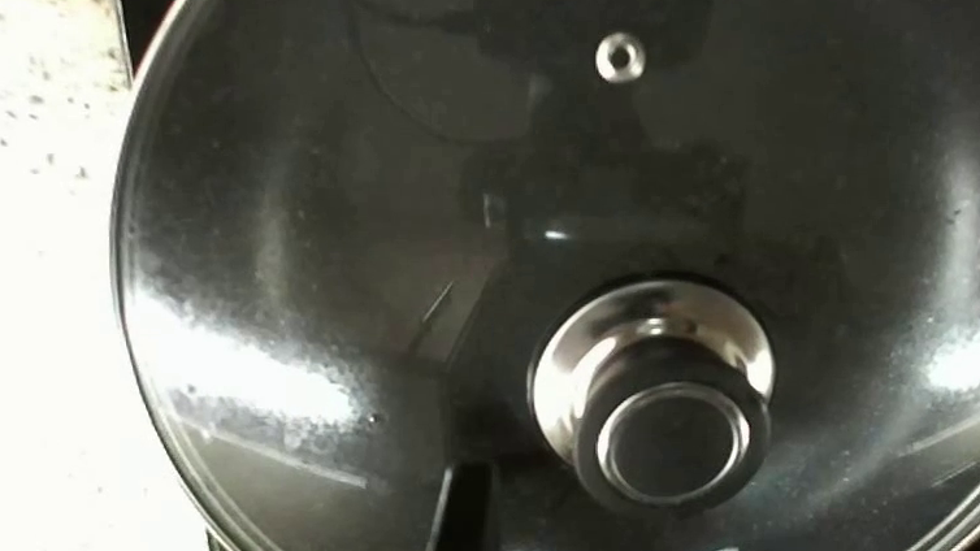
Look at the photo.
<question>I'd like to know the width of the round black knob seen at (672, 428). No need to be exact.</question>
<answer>Approximately 4 centimeters.</answer>
